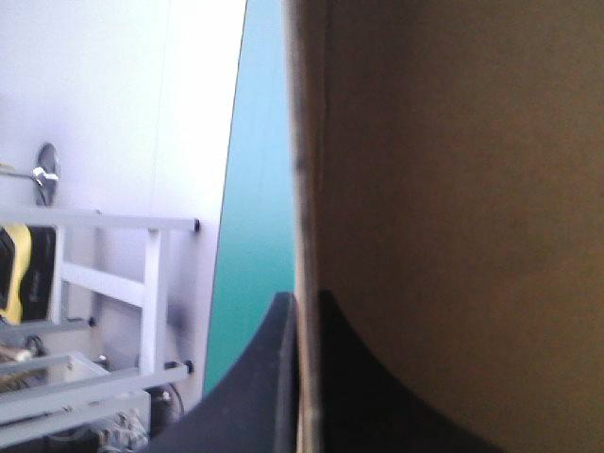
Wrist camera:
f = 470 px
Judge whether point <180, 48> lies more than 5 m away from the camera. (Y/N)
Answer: N.
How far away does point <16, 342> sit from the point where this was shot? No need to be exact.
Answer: I'd say 2.8 m.
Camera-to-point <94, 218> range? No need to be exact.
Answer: That's 1.5 m.
